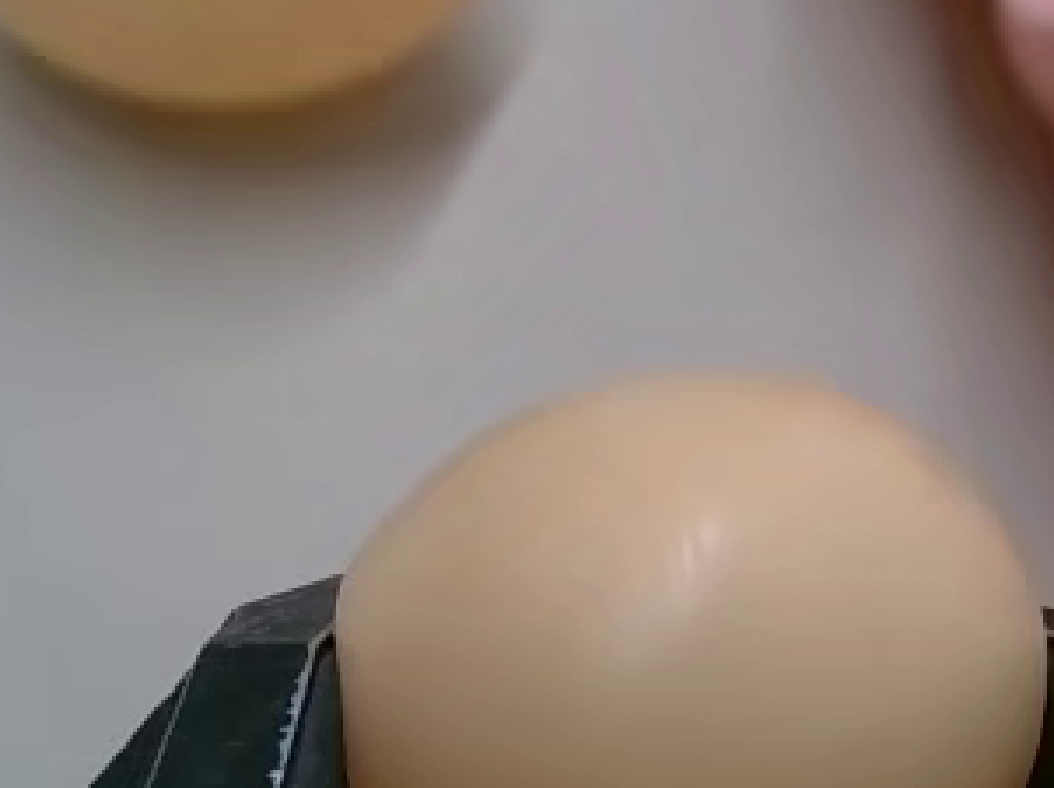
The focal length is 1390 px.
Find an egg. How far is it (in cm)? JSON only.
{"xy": [695, 646], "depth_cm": 7.4}
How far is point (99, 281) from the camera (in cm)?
11.6
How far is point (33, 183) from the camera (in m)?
0.119
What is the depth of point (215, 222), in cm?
12.1
